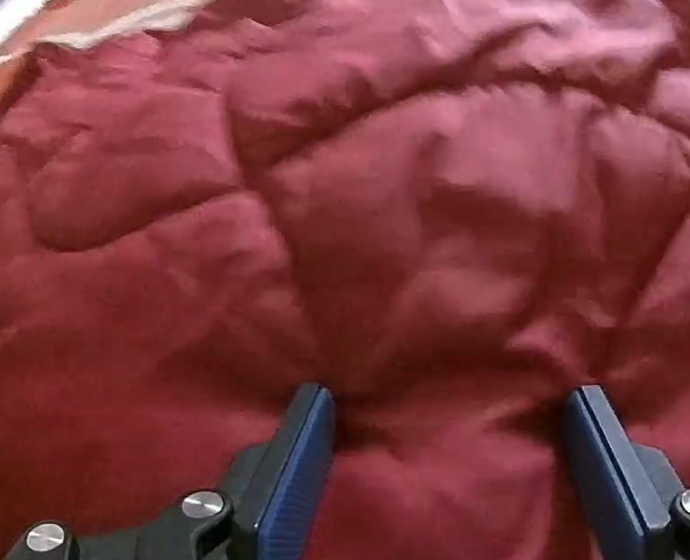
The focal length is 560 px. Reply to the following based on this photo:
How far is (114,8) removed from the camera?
0.669 m

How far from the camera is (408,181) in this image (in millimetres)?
146

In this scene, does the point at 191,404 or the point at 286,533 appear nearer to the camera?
the point at 286,533

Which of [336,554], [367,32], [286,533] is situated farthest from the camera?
[367,32]

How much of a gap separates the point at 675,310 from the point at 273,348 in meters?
0.096

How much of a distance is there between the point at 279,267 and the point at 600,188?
0.087 metres

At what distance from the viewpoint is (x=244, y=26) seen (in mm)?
229

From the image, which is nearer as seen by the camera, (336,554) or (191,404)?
(336,554)

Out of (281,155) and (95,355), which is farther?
(281,155)

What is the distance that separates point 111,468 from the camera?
4.96 inches

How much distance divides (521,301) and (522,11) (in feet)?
0.403

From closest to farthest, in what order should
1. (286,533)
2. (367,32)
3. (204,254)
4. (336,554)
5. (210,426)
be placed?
(286,533) → (336,554) → (210,426) → (204,254) → (367,32)

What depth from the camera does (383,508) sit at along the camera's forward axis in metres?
0.109

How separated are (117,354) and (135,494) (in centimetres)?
3.9

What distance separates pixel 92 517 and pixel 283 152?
0.117 meters

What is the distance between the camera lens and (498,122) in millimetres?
152

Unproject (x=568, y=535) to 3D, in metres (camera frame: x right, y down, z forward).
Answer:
(0.042, 0.052, 0.096)

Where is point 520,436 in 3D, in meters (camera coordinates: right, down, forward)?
(0.037, 0.034, 0.113)

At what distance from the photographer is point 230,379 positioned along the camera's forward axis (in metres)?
0.134

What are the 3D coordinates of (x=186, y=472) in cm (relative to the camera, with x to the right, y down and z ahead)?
(-3.8, 4.5, 12.2)

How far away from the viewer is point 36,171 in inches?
8.40

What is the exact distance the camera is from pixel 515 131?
0.149 meters

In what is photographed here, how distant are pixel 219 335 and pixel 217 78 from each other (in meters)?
0.112
